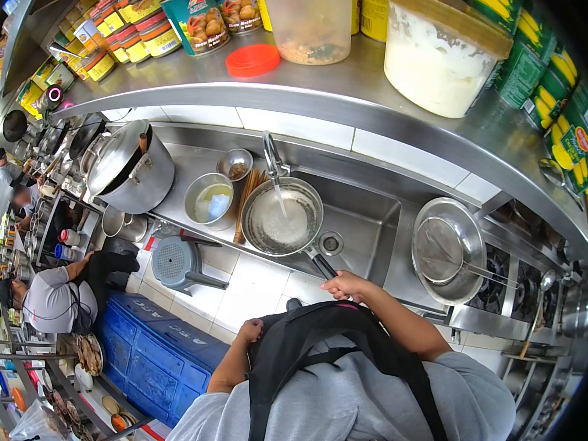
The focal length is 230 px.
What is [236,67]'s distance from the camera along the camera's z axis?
21.4 centimetres

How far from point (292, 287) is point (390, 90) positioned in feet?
4.741

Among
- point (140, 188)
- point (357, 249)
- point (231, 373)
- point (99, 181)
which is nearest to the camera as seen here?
point (231, 373)

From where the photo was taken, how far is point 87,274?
0.983 meters

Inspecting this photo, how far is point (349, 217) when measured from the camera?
1071 millimetres

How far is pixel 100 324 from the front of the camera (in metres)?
0.922

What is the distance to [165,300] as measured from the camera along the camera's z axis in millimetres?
1518

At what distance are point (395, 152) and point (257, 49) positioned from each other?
0.600m

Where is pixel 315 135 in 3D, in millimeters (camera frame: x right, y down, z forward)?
(78, -293, 741)

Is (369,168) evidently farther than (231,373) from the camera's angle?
Yes

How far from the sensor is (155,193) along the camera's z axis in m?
0.807

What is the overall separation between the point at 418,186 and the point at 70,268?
5.851 ft

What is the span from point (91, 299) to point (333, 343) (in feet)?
4.489

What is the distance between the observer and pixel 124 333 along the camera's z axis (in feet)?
3.095

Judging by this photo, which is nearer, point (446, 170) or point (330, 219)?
point (446, 170)

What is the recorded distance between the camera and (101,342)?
0.877m

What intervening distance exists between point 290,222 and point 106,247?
1965mm

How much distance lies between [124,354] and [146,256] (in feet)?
3.070

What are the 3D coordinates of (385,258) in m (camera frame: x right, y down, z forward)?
(0.412, 0.167, 0.946)

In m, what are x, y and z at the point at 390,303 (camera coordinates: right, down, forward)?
(0.236, 0.195, 0.485)

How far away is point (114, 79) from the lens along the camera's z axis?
0.337 meters

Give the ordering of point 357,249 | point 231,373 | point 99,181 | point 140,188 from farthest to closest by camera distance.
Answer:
1. point 357,249
2. point 140,188
3. point 99,181
4. point 231,373
